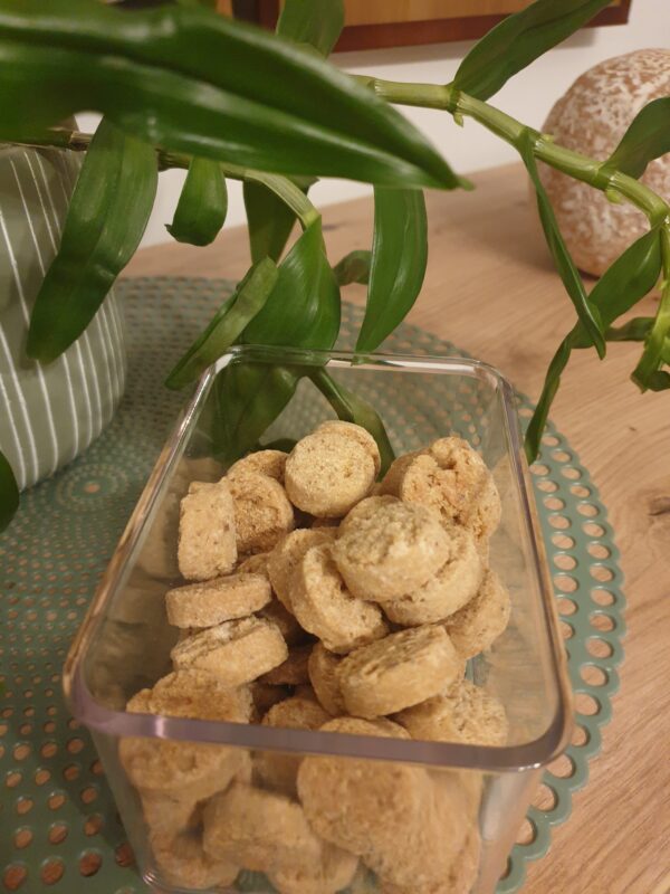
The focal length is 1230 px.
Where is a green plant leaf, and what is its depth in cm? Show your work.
Pixel: (94, 237)
Opposite edges: (45, 360), (134, 139)
Span in pixels = sqrt((134 - 45)^2 + (360 - 139)^2) = 238 px
Physical span: about 7.1 cm
Depth = focal length * physical span / span in pixels = 1230 * 7.1 / 238 = 36.7 cm
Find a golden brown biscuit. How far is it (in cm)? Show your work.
Pixel: (180, 755)
Opposite edges: (126, 709), (235, 774)
Span in pixels = sqrt((235 - 126)^2 + (774 - 709)^2) = 127 px
Physical span: about 2.8 cm
Depth = focal length * physical span / span in pixels = 1230 * 2.8 / 127 = 27.1 cm
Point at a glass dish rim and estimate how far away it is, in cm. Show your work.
Pixel: (313, 738)
Opposite edges: (80, 626), (549, 586)
Span in pixels = sqrt((549 - 80)^2 + (626 - 586)^2) = 471 px
Physical span: about 10.3 cm
Depth = focal length * physical span / span in pixels = 1230 * 10.3 / 471 = 26.9 cm
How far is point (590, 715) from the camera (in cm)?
35.2
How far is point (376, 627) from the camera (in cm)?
31.7
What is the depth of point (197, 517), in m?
0.34
